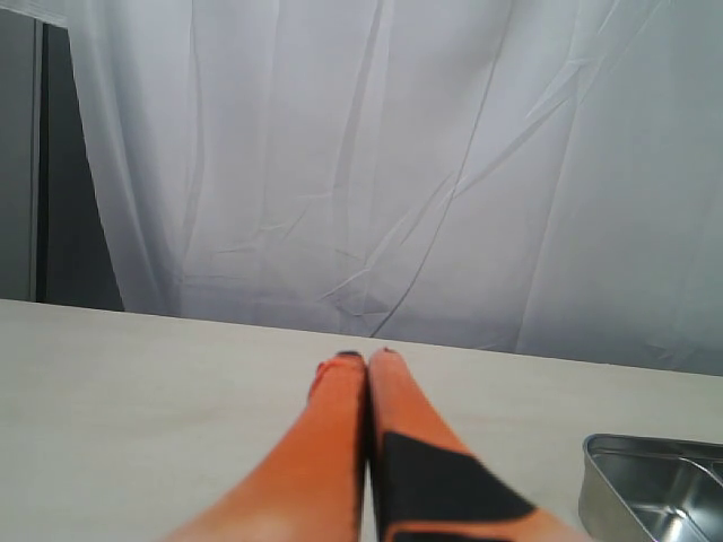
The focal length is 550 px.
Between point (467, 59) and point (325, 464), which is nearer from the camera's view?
point (325, 464)

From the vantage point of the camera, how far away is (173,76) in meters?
0.696

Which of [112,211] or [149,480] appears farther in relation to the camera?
[112,211]

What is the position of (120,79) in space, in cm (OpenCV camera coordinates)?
(-29.7, -20.5, 69.5)

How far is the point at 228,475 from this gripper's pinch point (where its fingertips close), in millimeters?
372

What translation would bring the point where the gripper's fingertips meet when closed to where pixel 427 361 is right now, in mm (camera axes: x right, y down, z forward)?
(83, 115, 580)

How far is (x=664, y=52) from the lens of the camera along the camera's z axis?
733 mm

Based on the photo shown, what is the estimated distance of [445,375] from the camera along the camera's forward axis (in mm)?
671

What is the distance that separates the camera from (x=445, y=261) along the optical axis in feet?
2.616

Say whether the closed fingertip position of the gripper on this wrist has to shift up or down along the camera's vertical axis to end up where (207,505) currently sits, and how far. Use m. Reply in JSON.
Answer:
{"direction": "down", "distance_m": 0.158}

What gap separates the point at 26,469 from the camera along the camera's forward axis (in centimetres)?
41.4

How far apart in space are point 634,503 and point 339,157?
50.3 centimetres

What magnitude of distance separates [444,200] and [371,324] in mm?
210

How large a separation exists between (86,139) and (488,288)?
23.03 inches

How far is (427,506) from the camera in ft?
0.212

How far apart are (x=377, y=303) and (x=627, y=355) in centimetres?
40.2

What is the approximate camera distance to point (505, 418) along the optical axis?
1.967ft

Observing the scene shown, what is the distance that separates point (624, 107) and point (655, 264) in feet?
0.784

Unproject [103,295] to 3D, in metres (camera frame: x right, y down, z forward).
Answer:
(-0.398, 0.078, 0.869)

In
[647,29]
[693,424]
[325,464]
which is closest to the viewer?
[325,464]

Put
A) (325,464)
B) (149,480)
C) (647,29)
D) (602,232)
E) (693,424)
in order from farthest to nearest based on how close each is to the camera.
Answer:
(602,232) > (647,29) > (693,424) > (149,480) > (325,464)

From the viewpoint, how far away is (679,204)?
0.799 m

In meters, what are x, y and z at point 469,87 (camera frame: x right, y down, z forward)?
(0.143, -0.207, 0.733)

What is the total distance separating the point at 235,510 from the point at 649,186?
33.19 inches

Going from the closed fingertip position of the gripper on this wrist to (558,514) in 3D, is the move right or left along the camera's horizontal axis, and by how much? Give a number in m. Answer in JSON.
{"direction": "right", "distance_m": 0.163}

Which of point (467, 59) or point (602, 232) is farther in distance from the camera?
point (602, 232)

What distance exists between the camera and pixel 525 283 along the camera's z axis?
816 millimetres
